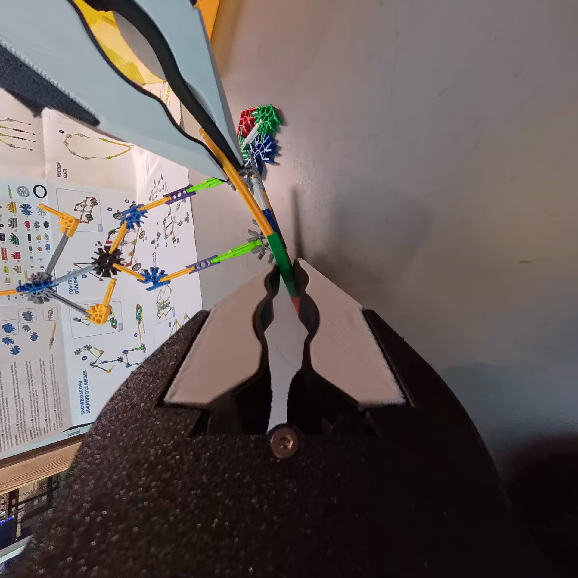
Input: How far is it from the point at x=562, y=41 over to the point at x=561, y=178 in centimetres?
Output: 5.8 cm
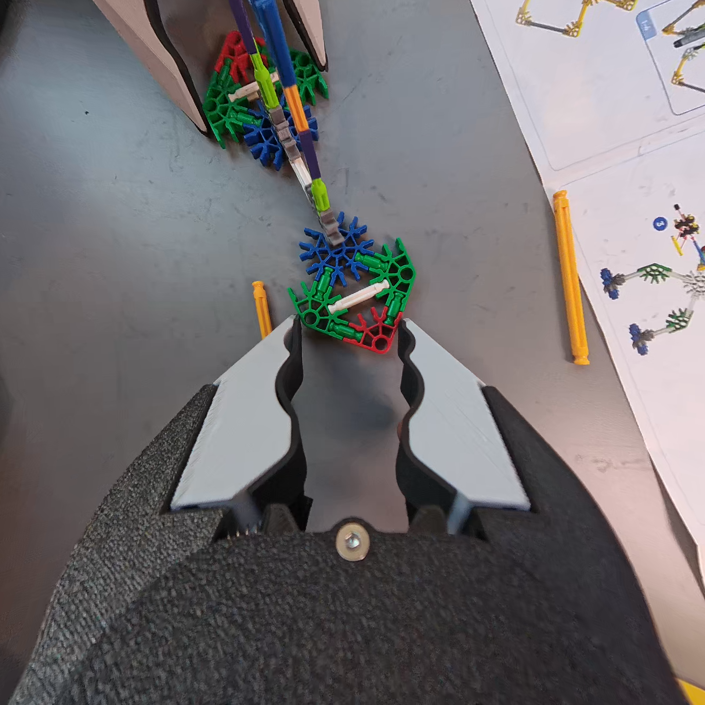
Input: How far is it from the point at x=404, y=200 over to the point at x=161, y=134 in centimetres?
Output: 14.0 cm
